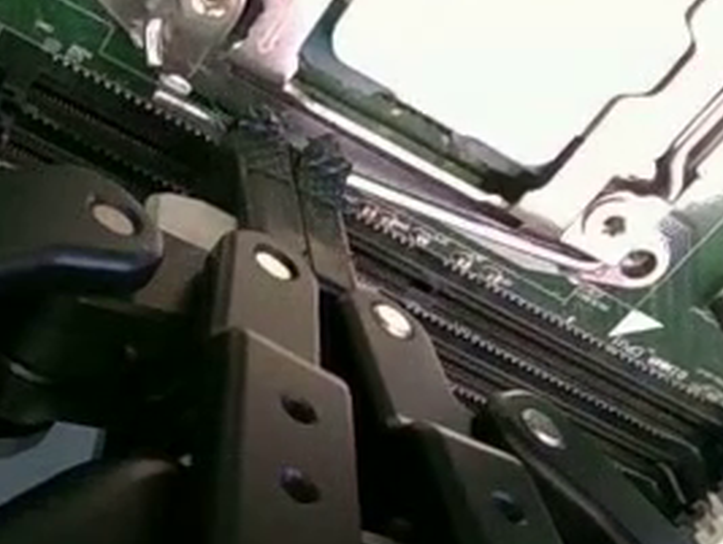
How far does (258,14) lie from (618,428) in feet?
0.324

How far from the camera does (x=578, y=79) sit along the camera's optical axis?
15.3 centimetres

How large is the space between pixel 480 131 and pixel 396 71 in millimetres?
15

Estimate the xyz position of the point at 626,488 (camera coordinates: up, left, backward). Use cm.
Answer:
(-2.3, -2.7, -11.9)

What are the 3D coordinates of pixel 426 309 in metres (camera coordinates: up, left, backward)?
(-0.006, -0.010, -0.178)

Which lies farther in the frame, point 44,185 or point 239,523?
point 44,185

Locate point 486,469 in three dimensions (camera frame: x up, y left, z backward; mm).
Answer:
(-18, -11, -100)

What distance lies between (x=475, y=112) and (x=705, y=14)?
0.032 meters

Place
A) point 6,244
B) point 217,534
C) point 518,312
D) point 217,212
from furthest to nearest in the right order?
1. point 518,312
2. point 217,212
3. point 6,244
4. point 217,534

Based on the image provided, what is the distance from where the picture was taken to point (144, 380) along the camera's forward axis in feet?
0.359

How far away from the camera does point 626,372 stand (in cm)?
18.9

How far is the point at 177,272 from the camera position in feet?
0.386

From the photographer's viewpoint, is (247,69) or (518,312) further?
(518,312)

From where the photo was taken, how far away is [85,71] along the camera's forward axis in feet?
0.495

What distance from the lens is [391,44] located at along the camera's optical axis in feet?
0.478

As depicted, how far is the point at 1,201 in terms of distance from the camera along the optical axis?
10.1 cm

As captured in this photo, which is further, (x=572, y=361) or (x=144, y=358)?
(x=572, y=361)

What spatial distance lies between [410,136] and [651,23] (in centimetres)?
3.6

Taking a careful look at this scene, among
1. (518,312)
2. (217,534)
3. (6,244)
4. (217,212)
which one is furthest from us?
(518,312)

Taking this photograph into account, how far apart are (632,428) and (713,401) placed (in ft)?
0.049

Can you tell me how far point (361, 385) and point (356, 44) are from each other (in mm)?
53

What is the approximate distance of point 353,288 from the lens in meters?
0.130

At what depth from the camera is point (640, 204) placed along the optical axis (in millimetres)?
167
